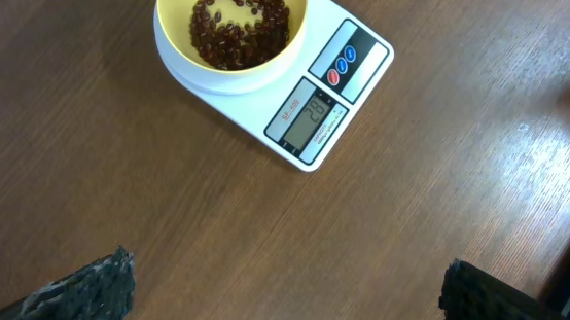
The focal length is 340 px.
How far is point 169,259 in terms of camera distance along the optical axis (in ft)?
1.075

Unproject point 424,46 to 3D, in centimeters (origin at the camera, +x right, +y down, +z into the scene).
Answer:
(14.5, -11.8, 34.2)

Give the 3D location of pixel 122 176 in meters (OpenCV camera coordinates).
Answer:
(-0.162, 0.016, 0.337)

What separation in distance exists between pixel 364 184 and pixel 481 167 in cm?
12.0

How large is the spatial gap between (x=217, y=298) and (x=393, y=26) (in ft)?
1.075

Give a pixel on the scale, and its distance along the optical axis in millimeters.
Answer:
(318, 106), 319 millimeters

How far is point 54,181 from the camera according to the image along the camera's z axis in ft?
1.109

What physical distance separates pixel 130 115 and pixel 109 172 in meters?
0.060

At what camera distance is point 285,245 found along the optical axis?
0.326 m

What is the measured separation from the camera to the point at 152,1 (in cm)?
35.3

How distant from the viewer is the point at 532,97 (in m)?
0.335

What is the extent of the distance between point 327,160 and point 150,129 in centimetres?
18.1

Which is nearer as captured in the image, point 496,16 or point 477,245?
point 477,245

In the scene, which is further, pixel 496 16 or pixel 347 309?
pixel 496 16

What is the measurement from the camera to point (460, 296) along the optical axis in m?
0.090

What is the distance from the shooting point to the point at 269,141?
1.033ft

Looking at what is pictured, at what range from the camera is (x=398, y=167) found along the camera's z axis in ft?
1.087
